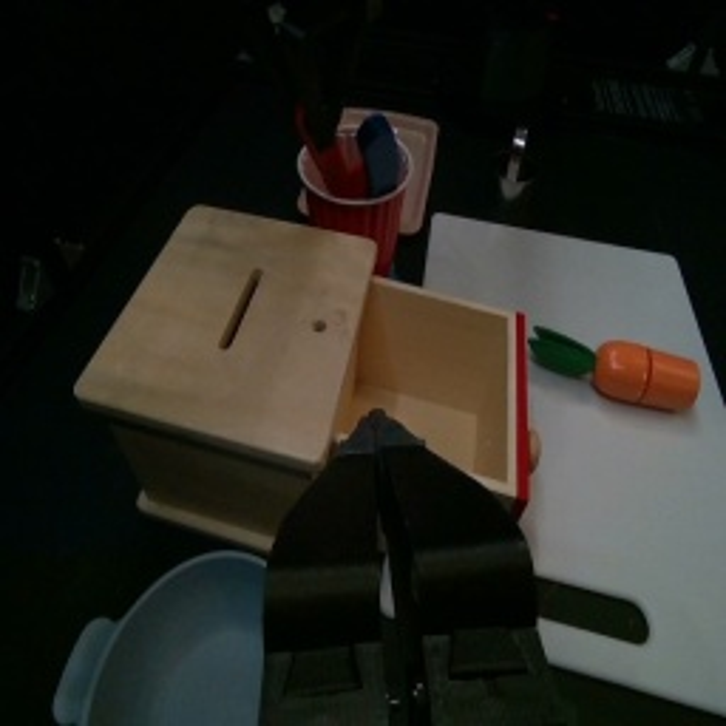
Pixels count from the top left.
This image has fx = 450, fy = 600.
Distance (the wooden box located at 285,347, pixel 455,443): 153 millimeters.
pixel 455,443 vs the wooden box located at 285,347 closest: The wooden box located at 285,347.
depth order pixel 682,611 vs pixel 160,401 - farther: Pixel 682,611.
